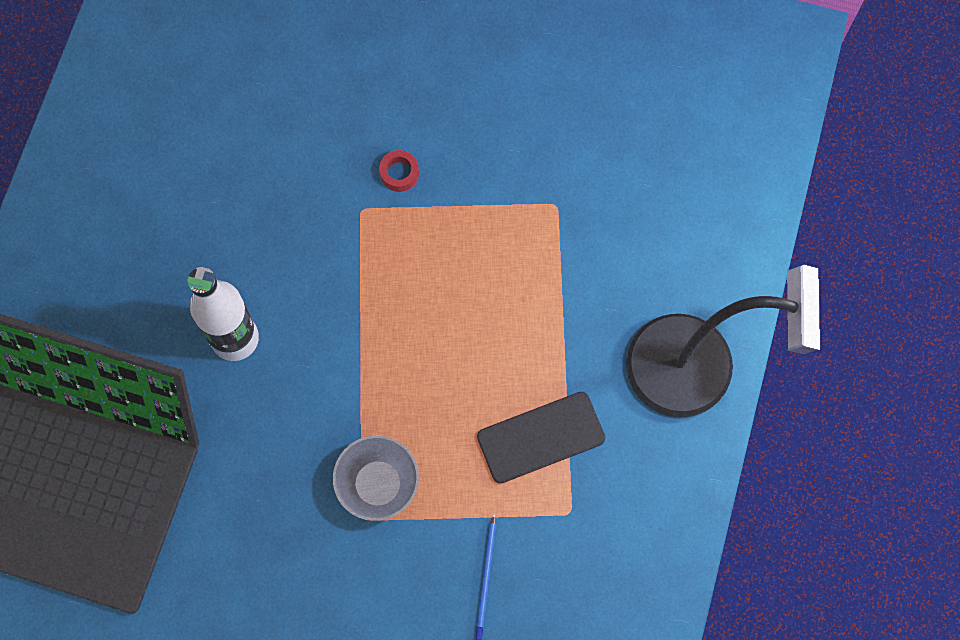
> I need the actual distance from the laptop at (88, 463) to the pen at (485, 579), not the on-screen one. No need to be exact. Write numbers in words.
Fifty centimetres
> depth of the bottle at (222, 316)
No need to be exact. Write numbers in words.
One hundred sixty-seven centimetres
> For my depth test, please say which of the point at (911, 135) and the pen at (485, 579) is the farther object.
The point at (911, 135)
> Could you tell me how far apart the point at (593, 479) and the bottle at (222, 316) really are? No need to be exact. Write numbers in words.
Forty-nine centimetres
